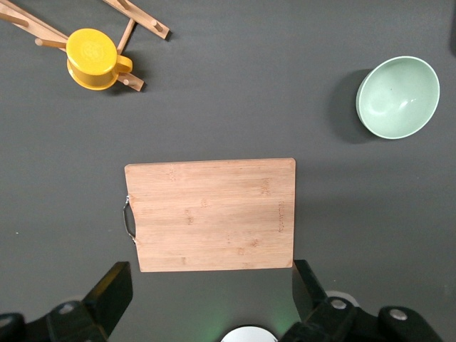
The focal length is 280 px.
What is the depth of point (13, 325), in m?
0.095
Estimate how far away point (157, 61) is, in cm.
49.4
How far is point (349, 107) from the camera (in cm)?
51.6
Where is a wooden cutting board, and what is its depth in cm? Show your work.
Pixel: (209, 214)
Edge pixels: (134, 218), (294, 212)
Span in pixels = √((294 − 134)² + (218 − 212)²) = 160 px
Real span ≈ 32.7 cm
Depth = focal length × real span / span in pixels = 280 × 32.7 / 160 = 57.2 cm
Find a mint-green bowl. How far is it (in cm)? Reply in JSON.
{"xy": [397, 97], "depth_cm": 50.1}
